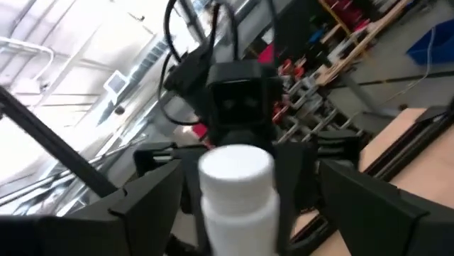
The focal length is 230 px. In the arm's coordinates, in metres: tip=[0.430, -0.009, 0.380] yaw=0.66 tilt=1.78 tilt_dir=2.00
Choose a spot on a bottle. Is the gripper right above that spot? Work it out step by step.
Bottle: at (240, 198)
Where the gripper would land: (250, 168)
Error right in the image ≈ -0.013 m
Error up in the image ≈ -0.007 m
Image right, in the arm's axes = (cos(yaw), sin(yaw)) = (cos(0.66), sin(0.66)) = (0.790, 0.613)
Image up, in the arm's axes = (-sin(yaw), cos(yaw)) = (-0.613, 0.790)
Move = error right · image right + error up · image up = -0.013 · (0.790, 0.613) + (-0.007) · (-0.613, 0.790) = (-0.006, -0.013) m
New position = tip + move = (0.430, -0.009) + (-0.006, -0.013) = (0.424, -0.022) m
Length of the move = √((-0.006)² + (-0.013)²) = 0.014 m
Lined up (within 0.02 m)? 0.014 < 0.02, so yes
